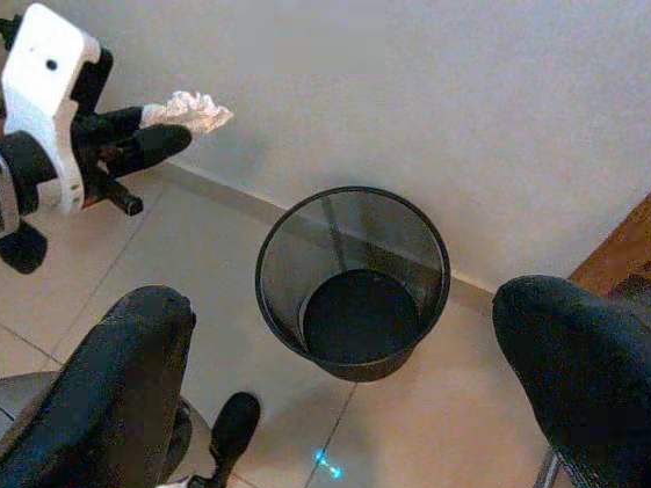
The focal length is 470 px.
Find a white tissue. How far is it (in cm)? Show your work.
Location: (190, 110)
Opposite edges: (186, 127), (190, 94)
Size in the image = √((190 − 186)² + (127 − 94)²) = 33 px
Real size ≈ 2.4 cm
Distance from the camera = focal length × real size ÷ size in the image = 470 × 2.4 ÷ 33 = 34.2 cm
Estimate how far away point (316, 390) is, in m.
0.792
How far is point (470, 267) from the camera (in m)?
0.716
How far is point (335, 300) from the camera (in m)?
0.819
